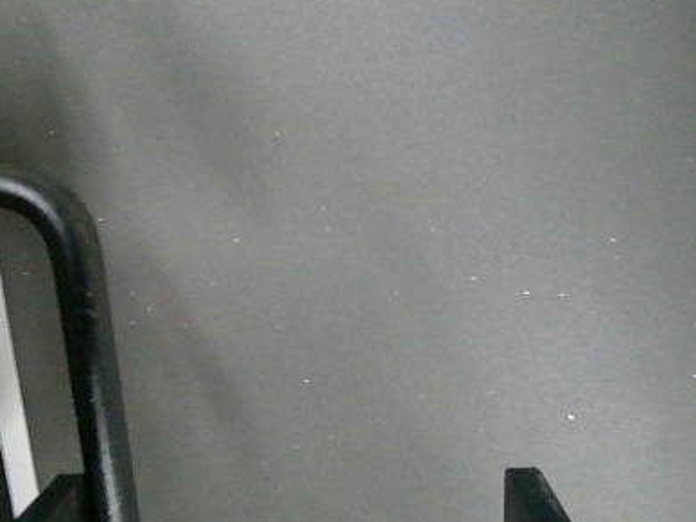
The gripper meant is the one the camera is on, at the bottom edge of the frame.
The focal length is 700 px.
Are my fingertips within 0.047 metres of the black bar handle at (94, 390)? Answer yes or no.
No.
